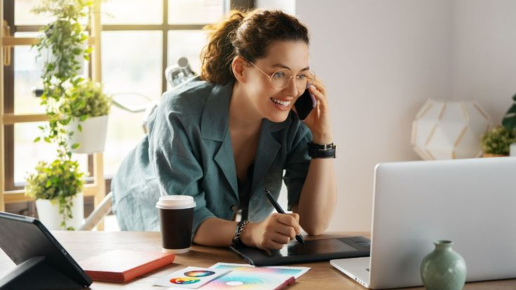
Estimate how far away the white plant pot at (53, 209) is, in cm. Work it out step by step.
Endpoints: (36, 211), (83, 211)
Physical size ~ 21.0 cm
Apparent size = 83 - 36 = 47 px
Focal length ~ 770 px
Distance from the camera = focal length * physical size / apparent size = 770 * 21.0 / 47 = 344.0 cm
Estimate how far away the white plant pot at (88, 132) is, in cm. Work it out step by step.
Endpoints: (68, 128), (107, 128)
Physical size ~ 17.5 cm
Apparent size = 107 - 68 = 39 px
Distance from the camera = focal length * physical size / apparent size = 770 * 17.5 / 39 = 345.5 cm
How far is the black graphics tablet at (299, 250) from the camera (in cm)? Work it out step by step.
Endpoints: (237, 254), (370, 242)
Physical size ~ 30.9 cm
Apparent size = sqrt((370 - 237)**2 + (254 - 242)**2) = 134 px
Distance from the camera = focal length * physical size / apparent size = 770 * 30.9 / 134 = 177.6 cm
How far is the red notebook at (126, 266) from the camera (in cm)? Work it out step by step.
Endpoints: (79, 262), (172, 262)
Physical size ~ 19.8 cm
Apparent size = 172 - 79 = 93 px
Distance from the camera = focal length * physical size / apparent size = 770 * 19.8 / 93 = 163.9 cm
